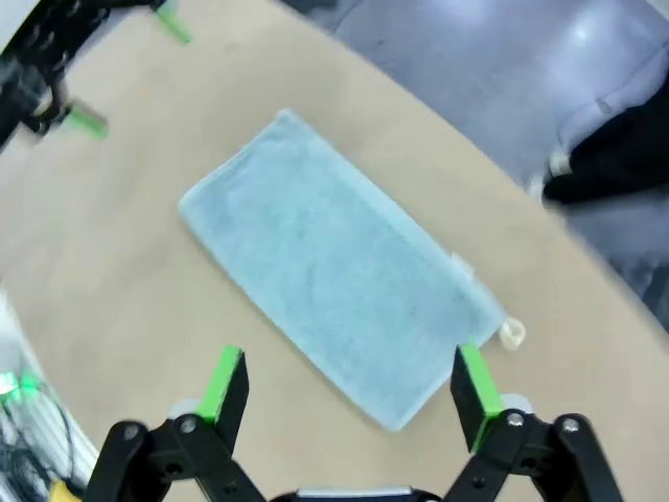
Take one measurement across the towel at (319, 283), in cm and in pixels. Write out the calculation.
Actual size: about 17.8 cm
Opposite edges: (278, 326), (396, 205)
Size in pixels = sqrt((396 - 278)^2 + (326 - 205)^2) = 169 px
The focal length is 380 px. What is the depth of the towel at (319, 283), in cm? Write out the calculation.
Distance from the camera = focal length * actual size / size in pixels = 380 * 17.8 / 169 = 40.0 cm
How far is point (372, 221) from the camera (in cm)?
39.9
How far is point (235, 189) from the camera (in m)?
0.42
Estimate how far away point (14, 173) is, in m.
0.45
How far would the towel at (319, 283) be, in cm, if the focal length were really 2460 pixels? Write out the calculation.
Distance from the camera = focal length * actual size / size in pixels = 2460 * 17.8 / 169 = 259.1 cm
